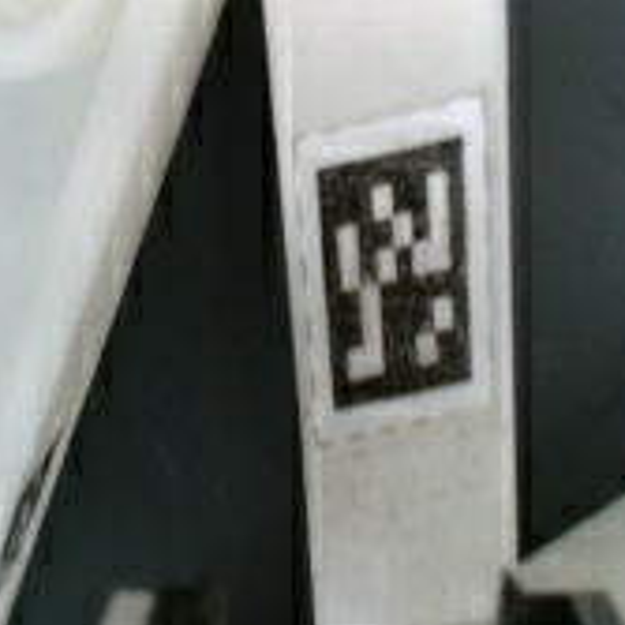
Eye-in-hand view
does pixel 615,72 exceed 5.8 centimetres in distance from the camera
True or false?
true

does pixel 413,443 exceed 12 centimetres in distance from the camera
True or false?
false

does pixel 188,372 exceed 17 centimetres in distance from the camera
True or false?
false

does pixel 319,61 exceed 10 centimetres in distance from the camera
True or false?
false

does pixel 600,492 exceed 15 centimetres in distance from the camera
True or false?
false

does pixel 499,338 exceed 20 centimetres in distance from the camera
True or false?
false

